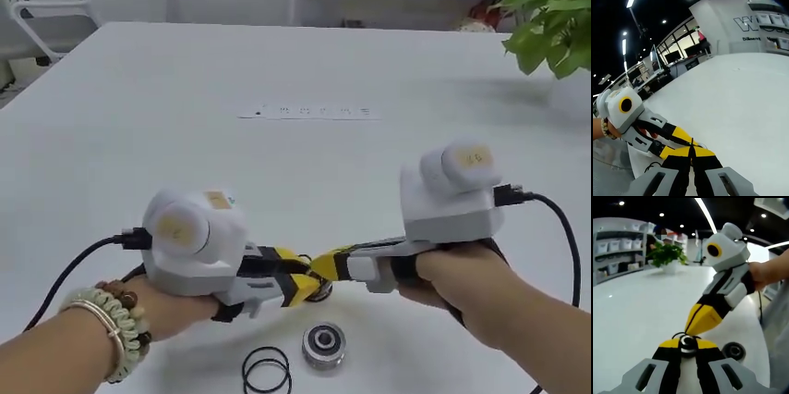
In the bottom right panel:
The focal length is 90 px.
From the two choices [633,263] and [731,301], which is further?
[633,263]

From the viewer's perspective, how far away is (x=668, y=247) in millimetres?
634

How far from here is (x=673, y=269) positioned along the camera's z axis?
730mm

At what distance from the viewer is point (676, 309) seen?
0.765 ft

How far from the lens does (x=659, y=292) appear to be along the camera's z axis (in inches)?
13.21

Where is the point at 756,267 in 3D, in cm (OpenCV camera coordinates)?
(12.2, -5.4, 12.2)

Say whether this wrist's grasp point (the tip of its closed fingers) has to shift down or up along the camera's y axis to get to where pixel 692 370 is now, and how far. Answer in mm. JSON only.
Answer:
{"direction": "down", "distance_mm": 42}

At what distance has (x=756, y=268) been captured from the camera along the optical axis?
0.122 meters

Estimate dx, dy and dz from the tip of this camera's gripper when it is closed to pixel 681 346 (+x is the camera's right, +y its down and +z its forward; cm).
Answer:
(-0.9, 1.0, -0.6)

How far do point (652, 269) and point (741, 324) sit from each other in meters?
1.292

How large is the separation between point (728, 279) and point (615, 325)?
255 millimetres

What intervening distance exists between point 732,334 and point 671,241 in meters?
3.677

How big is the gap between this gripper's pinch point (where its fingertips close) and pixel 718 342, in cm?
6.5

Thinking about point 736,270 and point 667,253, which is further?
point 667,253

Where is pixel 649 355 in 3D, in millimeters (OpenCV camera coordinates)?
(-65, 94, 102)

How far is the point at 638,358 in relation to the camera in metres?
0.090

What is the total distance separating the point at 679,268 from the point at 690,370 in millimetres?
1146

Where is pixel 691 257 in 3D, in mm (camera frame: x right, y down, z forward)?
(33, -2236, 4760)

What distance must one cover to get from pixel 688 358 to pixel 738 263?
0.168 m

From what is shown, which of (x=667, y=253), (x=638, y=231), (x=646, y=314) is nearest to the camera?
(x=646, y=314)

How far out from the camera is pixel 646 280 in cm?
52.8

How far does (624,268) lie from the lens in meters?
1.651

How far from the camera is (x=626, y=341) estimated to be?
11.3 centimetres

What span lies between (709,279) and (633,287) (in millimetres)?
502

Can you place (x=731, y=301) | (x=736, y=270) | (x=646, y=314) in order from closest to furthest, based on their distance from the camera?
1. (x=731, y=301)
2. (x=736, y=270)
3. (x=646, y=314)

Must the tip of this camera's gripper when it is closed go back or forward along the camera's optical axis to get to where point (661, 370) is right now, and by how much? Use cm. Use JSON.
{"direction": "back", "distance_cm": 7.2}

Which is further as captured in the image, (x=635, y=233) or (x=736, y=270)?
(x=635, y=233)
